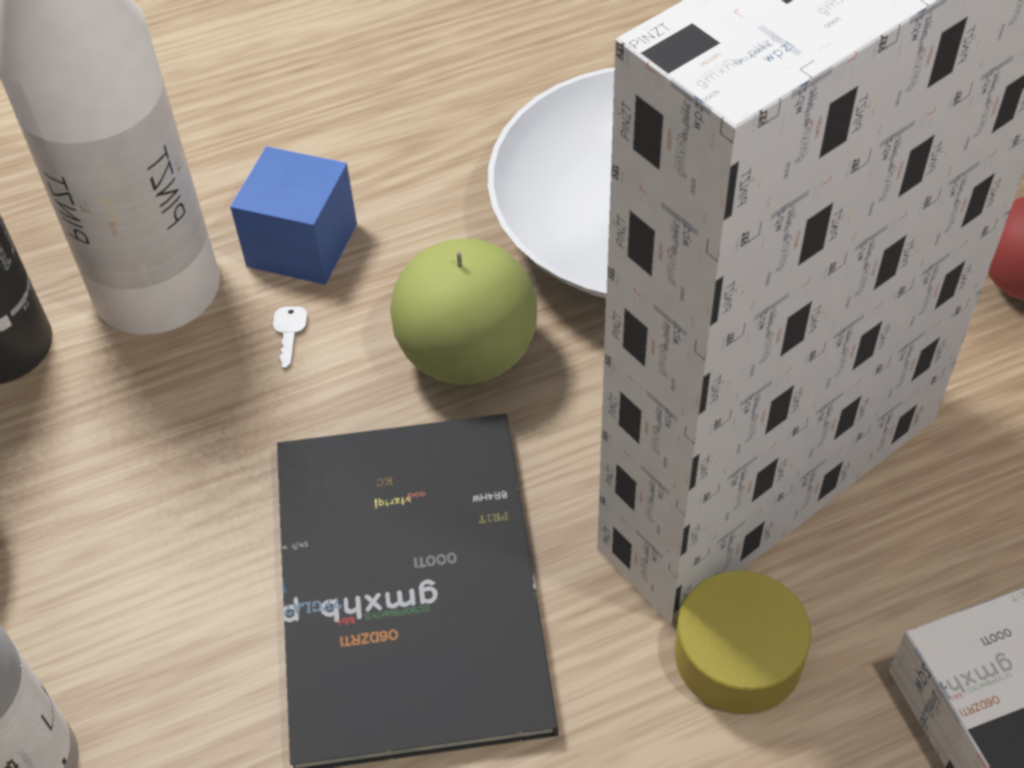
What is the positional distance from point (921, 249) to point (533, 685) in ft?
0.877

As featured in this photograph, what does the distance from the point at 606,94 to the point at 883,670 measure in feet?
1.308

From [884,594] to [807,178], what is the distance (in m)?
0.291

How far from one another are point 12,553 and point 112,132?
0.224 meters

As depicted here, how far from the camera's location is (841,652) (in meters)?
0.686

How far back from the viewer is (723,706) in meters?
0.665

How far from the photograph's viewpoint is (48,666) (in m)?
0.694

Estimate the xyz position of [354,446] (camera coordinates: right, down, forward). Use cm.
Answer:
(-8.4, 3.3, 75.5)

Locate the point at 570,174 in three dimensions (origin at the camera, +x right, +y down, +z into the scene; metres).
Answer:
(0.036, -0.130, 0.877)

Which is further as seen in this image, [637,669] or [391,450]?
[391,450]

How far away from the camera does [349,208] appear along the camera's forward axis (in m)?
0.849

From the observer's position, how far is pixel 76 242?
768 millimetres

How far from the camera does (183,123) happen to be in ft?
3.045

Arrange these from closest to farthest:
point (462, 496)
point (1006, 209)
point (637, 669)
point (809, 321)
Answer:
point (809, 321), point (1006, 209), point (637, 669), point (462, 496)

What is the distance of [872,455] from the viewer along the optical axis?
734mm

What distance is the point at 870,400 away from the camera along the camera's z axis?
2.224 feet

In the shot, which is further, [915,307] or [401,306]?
[401,306]
